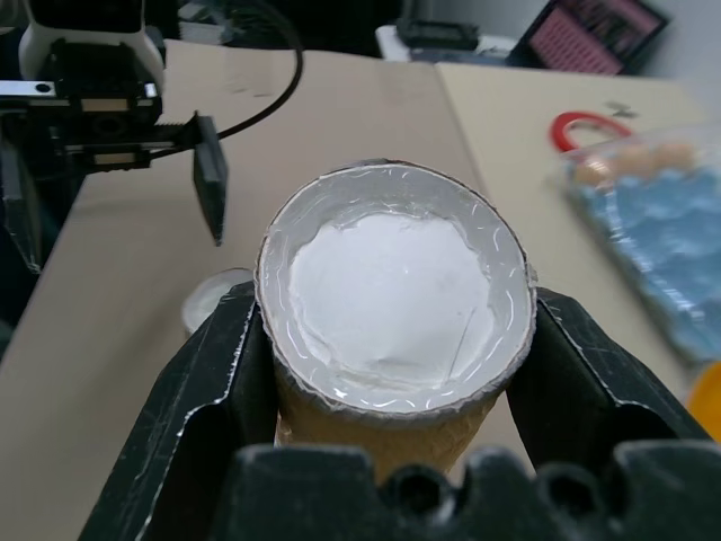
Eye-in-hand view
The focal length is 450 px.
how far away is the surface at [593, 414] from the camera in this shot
~0.063 meters
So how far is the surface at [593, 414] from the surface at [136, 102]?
~0.230 meters
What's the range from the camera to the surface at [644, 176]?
~0.452 meters
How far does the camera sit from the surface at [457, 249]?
~0.085 meters
